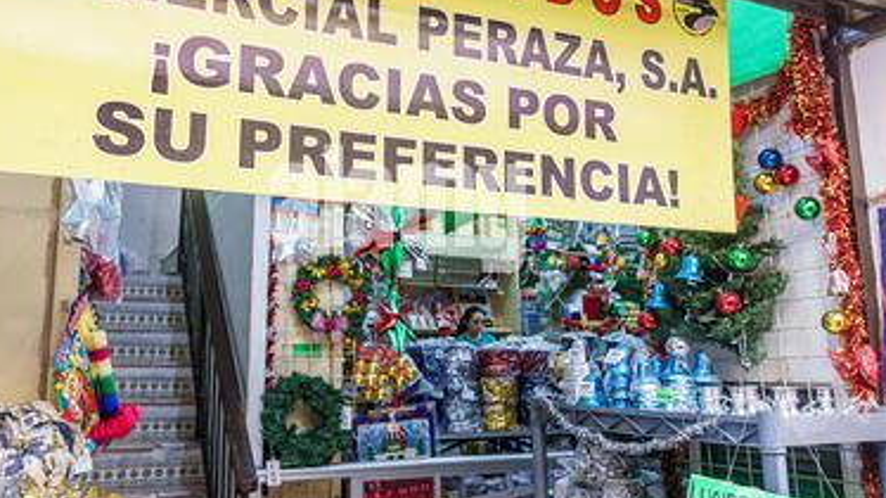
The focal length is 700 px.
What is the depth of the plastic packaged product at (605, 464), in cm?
276.0
